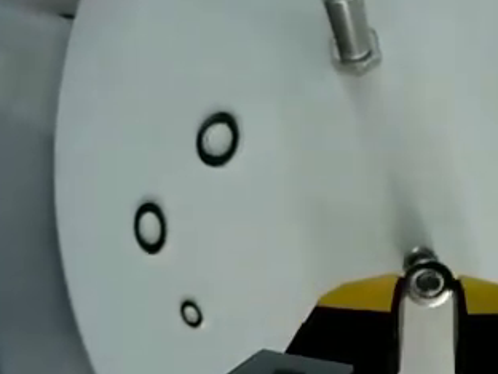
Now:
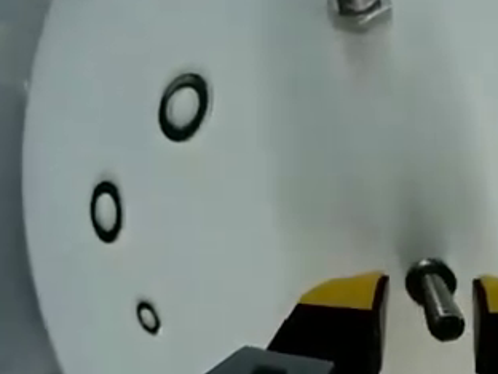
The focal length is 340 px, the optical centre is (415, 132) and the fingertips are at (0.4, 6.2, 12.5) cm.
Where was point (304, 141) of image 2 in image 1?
[318, 164]
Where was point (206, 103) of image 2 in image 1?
[238, 135]
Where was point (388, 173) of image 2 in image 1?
[385, 191]
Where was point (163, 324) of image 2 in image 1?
[205, 318]
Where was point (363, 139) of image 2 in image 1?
[364, 162]
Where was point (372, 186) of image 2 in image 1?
[373, 202]
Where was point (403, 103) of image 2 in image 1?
[393, 131]
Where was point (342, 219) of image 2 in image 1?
[352, 229]
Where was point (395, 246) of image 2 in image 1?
[396, 252]
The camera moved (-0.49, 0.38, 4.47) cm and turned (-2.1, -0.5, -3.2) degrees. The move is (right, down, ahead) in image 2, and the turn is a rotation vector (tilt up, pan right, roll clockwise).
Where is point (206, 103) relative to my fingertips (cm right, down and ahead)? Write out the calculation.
In image 1: (238, 135)
Lens distortion: too large to triangulate
Estimated depth: about 14.4 cm
Right of the camera: about -10.3 cm
Down from the camera: about -1.4 cm
From the fingertips = (right, down, depth) - fingertips = (-10.3, -1.4, 14.4) - (0.4, 6.2, 12.5) = (-10.7, -7.6, 1.9) cm
If I closed now, would that point be between the fingertips? no
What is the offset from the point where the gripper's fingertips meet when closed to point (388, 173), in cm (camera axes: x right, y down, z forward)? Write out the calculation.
In image 1: (385, 191)
Lens distortion: small
Without the rotation = (385, 191) rotated by (2.1, 0.5, 3.2) degrees = (385, 177)
Disparity in y = 177 - 173 = 4 px, too small to triangulate
Estimated depth: about 14.1 cm
Right of the camera = (x - centre x) * depth / focal length = (388 - 415) * 14.1 / 340 = -1.1 cm
Down from the camera = (y - centre y) * depth / focal length = (173 - 132) * 14.1 / 340 = 1.7 cm
From the fingertips = (right, down, depth) - fingertips = (-1.1, 1.7, 14.1) - (0.4, 6.2, 12.5) = (-1.5, -4.5, 1.6) cm
If I closed now, would that point be between the fingertips? no
